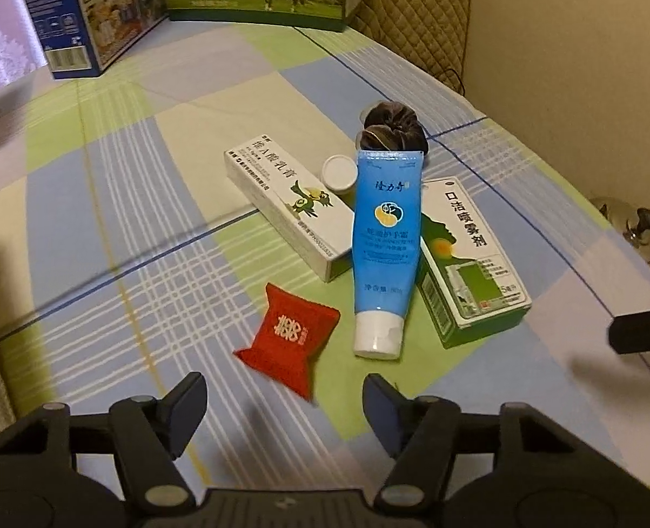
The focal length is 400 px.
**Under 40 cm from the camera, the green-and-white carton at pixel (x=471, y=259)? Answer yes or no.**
yes

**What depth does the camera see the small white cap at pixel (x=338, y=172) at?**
26.1 cm

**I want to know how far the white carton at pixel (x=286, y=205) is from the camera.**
25.9 cm

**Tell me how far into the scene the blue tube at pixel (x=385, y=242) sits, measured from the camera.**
23.9 cm

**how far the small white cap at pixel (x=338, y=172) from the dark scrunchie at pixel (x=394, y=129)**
8.7 cm

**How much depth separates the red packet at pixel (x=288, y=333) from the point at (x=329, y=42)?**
24.0 cm

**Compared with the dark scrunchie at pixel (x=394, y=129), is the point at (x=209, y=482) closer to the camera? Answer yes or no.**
yes

